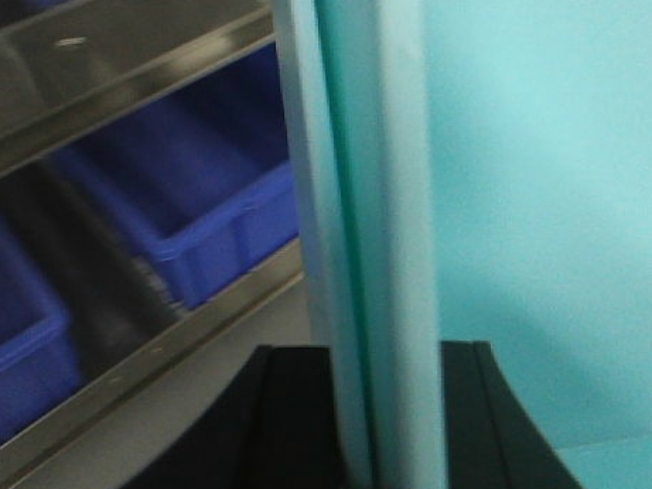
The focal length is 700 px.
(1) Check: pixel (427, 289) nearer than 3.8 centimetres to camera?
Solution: No.
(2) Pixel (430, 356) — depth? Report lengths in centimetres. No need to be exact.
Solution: Depth: 7 centimetres.
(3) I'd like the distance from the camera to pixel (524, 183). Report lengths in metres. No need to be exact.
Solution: Roughly 0.18 metres.
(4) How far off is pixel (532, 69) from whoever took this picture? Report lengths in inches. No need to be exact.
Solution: It's about 6 inches away.
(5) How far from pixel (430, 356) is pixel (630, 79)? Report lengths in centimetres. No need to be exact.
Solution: Roughly 13 centimetres.
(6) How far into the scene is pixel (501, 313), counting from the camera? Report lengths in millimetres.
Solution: Depth: 195 millimetres.
